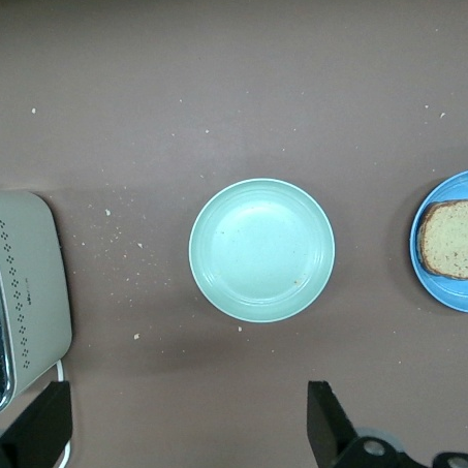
My fingers vs the toaster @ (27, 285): how far apart, left to right?
left 20.8 centimetres
How far into the scene is the toaster, counting from the camera?
46.0 centimetres
